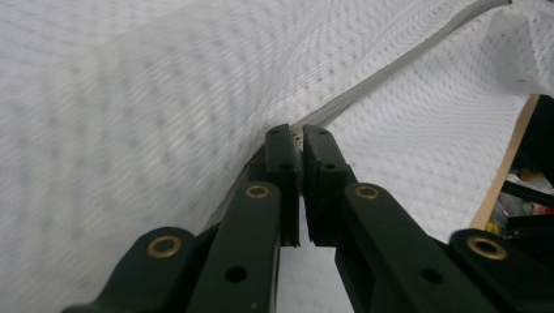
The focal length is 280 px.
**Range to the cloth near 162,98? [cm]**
~10.6 cm

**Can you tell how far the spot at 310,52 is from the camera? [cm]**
~15.0 cm

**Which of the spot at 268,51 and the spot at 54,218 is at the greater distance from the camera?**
the spot at 268,51

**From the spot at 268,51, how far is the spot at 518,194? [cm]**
~153.4 cm

